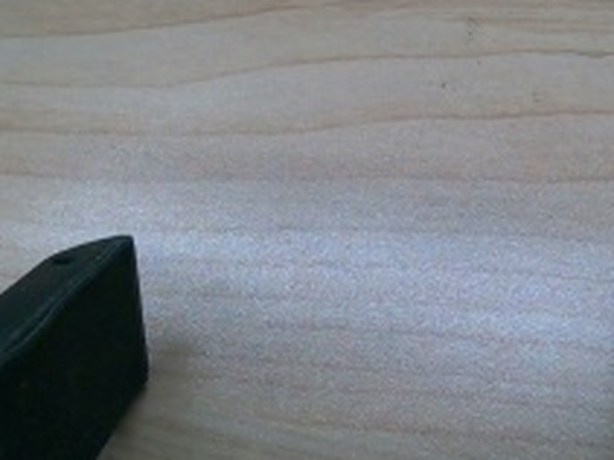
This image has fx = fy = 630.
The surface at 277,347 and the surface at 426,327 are 24mm apart.
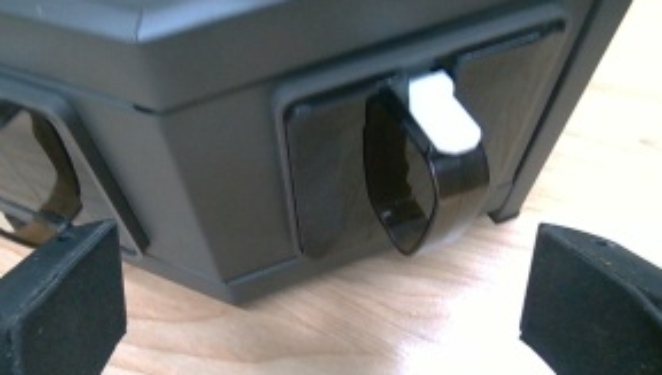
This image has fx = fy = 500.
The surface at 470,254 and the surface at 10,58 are 190mm apart.
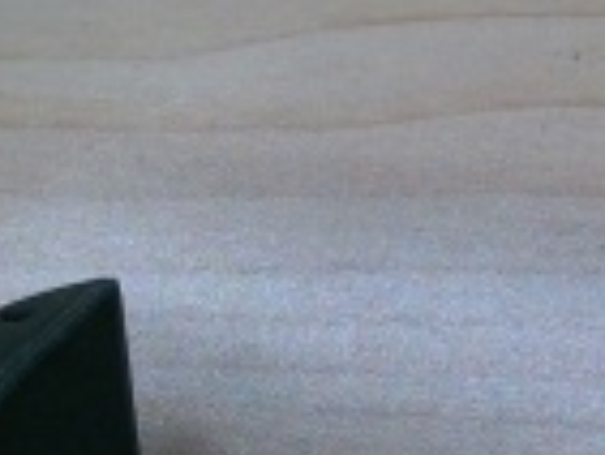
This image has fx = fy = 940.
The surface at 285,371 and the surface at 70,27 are 61mm apart.
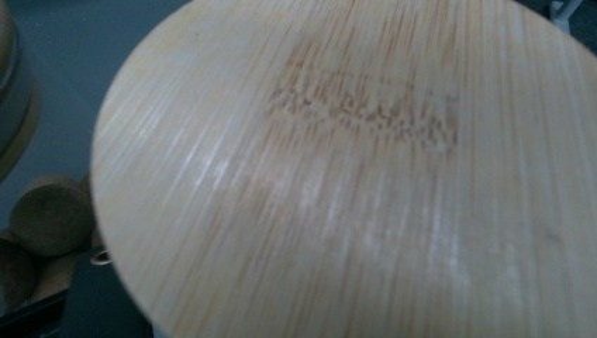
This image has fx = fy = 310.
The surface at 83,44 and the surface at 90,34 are 9mm apart.
